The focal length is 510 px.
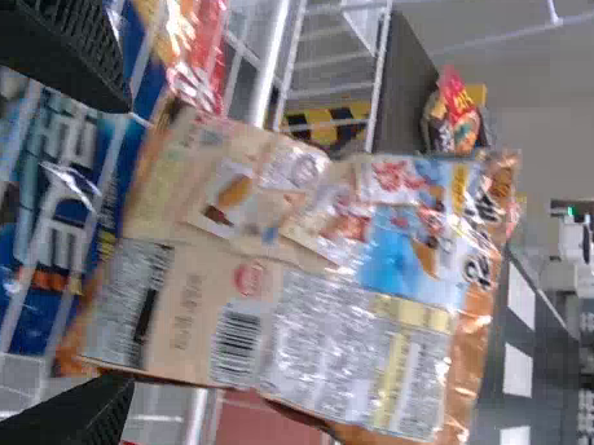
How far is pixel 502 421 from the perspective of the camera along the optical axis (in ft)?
15.649

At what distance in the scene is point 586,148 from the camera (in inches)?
61.34

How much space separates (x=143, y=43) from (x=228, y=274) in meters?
0.182

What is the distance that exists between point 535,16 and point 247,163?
4.966 ft

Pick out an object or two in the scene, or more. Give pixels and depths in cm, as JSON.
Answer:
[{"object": "beige bag", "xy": [306, 283], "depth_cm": 22.8}]

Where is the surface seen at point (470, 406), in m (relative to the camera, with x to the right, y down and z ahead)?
(0.081, 0.086, 0.229)

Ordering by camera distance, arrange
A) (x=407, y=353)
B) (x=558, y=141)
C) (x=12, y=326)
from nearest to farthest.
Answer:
(x=407, y=353)
(x=12, y=326)
(x=558, y=141)

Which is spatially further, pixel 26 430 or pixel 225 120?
pixel 225 120

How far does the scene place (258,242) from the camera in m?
0.236

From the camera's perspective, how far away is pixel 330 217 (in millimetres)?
238

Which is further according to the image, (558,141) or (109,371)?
(558,141)

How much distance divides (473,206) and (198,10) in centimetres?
23.4

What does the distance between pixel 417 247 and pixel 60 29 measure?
0.166 meters

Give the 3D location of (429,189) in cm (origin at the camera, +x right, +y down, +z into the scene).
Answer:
(6.4, -1.6, 24.5)

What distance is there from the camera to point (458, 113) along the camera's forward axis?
1.229 m

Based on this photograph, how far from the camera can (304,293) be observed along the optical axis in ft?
0.744

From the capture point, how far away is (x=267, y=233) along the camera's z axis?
237 mm

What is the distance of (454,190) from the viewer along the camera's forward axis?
0.245 m
